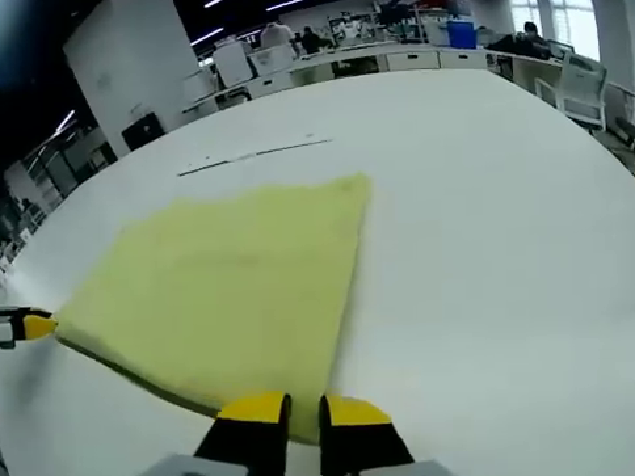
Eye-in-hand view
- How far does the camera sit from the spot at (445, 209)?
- 20.5 centimeters
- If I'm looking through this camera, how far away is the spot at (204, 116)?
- 271.4 centimeters
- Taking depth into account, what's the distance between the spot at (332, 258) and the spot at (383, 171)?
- 13.3 centimeters
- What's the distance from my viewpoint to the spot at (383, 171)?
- 27.4 centimeters
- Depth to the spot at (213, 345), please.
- 15.5 centimeters
